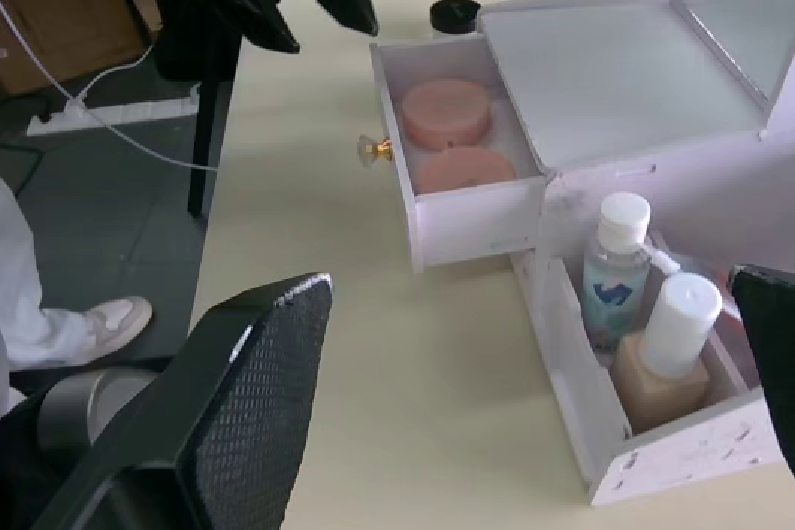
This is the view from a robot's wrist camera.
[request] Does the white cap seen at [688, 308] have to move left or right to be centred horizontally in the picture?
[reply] left
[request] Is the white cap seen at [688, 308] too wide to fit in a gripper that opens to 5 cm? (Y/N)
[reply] N.
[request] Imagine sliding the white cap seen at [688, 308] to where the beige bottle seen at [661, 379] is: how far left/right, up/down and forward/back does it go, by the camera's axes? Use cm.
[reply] 0.2 to the left, then 3.4 down, then 2.6 forward
